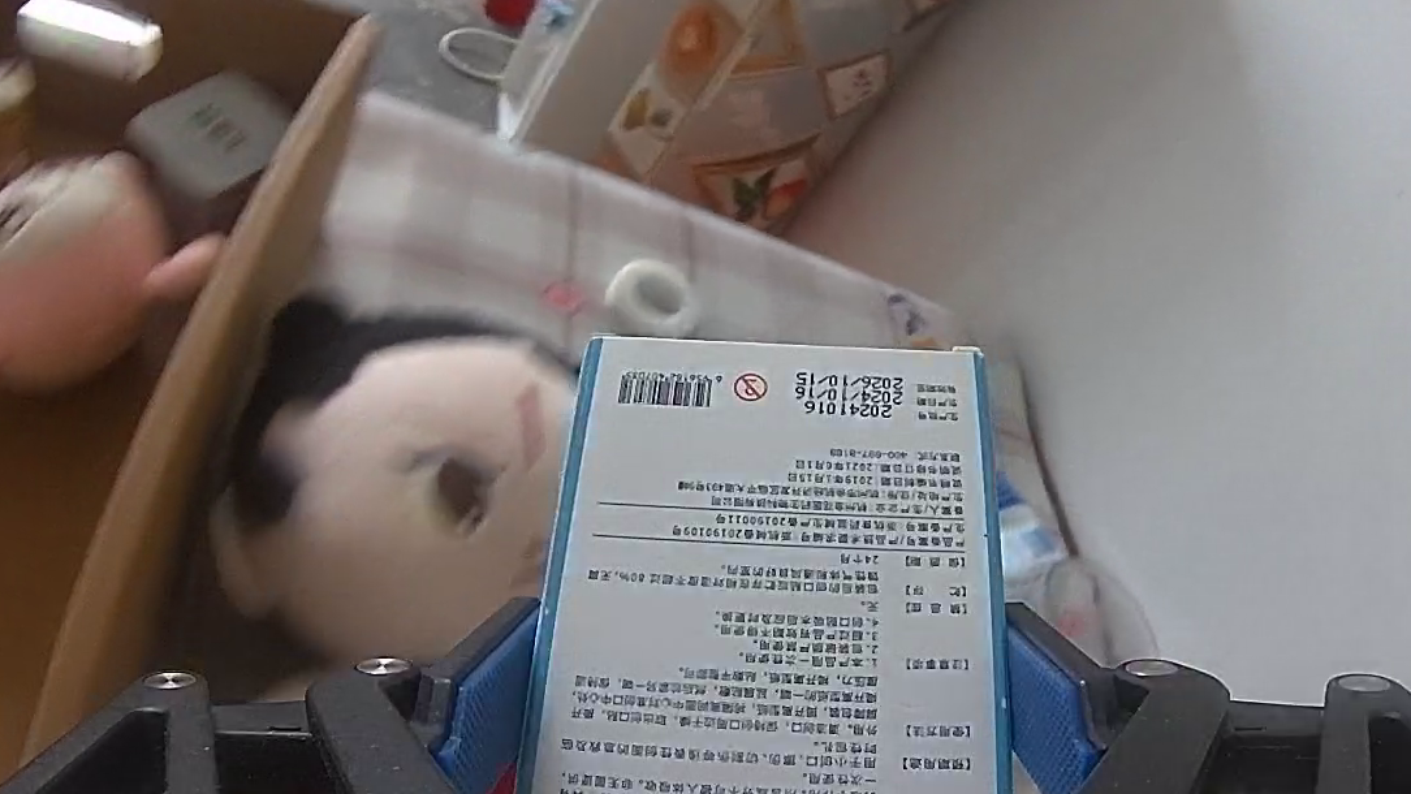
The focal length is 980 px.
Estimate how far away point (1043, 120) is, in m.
0.703
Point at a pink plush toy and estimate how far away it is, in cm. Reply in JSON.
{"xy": [61, 264], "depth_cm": 25.4}
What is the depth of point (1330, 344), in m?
0.465
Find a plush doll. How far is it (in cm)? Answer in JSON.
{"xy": [387, 506], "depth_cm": 23.5}
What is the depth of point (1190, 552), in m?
0.514
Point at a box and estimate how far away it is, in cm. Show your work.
Pixel: (769, 641)
Endpoints: (540, 624), (1001, 624)
Span in the image = 1001 - 540 = 461 px
True span: about 5.8 cm
Depth = focal length * true span / span in the image = 980 * 5.8 / 461 = 12.3 cm
